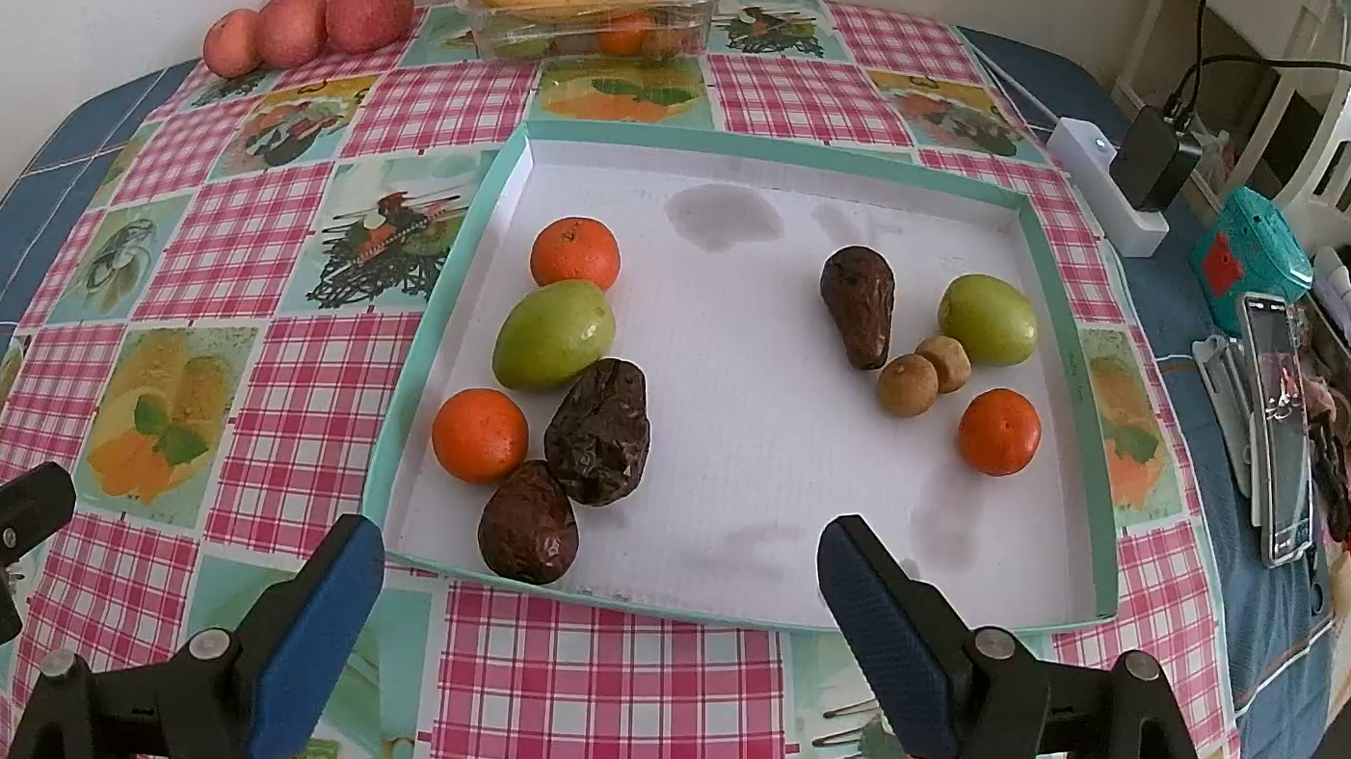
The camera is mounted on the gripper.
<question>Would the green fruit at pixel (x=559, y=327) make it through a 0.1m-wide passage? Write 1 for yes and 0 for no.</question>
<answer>1</answer>
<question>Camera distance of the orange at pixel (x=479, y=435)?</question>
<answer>Approx. 0.207m</answer>
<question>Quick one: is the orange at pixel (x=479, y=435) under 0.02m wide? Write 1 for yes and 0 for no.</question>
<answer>0</answer>
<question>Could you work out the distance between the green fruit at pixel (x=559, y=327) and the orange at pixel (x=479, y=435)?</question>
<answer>Approx. 0.051m</answer>
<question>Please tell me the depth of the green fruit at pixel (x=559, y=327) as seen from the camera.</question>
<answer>Approx. 0.223m</answer>
